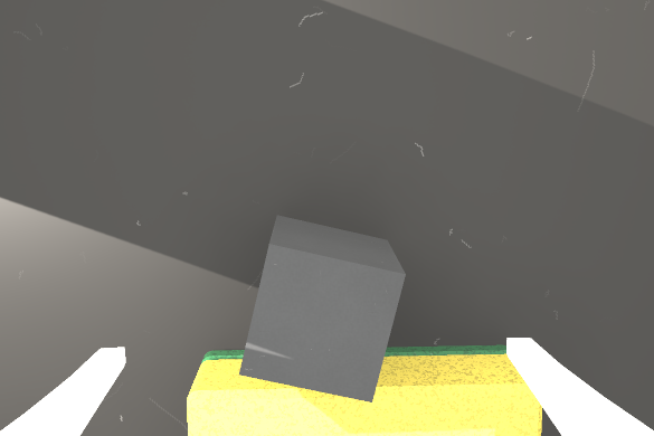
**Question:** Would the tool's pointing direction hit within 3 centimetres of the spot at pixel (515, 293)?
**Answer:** no

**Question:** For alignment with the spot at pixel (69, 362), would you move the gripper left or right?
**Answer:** left

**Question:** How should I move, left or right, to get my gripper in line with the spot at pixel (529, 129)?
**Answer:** It's right for the spot at pixel (529, 129).

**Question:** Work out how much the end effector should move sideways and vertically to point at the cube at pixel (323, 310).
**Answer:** It needs 0.2 centimetres to the right and 0.4 centimetres up.

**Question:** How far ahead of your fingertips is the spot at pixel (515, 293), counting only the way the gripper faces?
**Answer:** Looks like 5.4 centimetres.

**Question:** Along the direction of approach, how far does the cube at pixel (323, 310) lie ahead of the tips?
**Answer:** Estimated 1.6 centimetres.

